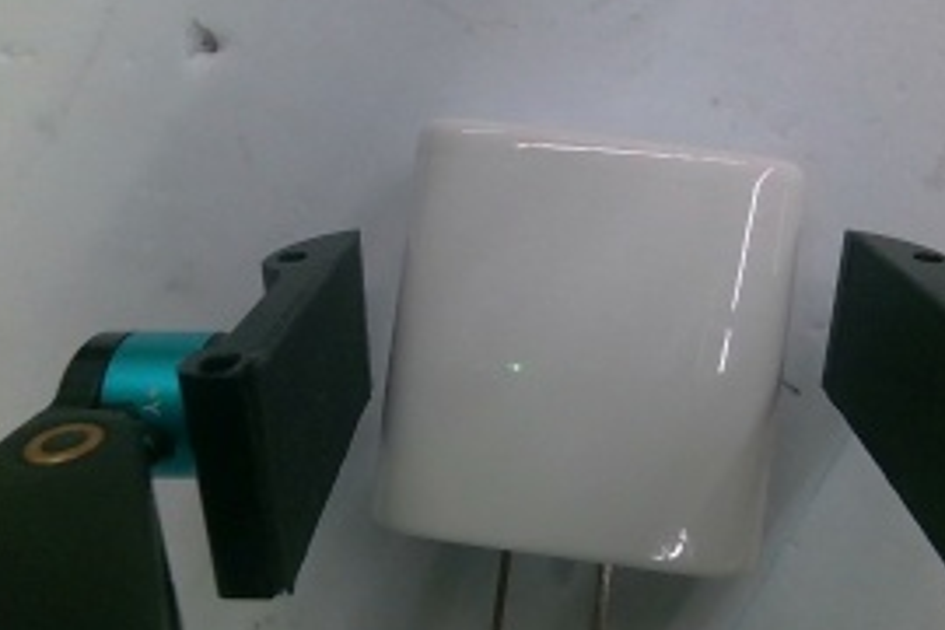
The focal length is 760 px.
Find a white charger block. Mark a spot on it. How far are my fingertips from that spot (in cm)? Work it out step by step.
Where the fingertips would meet: at (597, 326), depth: about 11.4 cm
White charger block: at (600, 264), depth: about 9.0 cm
Ahead = object depth - fingertip depth = 9.0 - 11.4 = -2.4 cm
Right of the fingertips: about -0.2 cm
Down from the fingertips: about -0.9 cm
Distance = sqrt(ahead^2 + right^2 + down^2) = sqrt((-2.4)^2 + (-0.2)^2 + (-0.9)^2) = 2.6 cm
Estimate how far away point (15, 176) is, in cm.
11.7
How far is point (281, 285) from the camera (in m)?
0.08
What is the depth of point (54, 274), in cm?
11.6
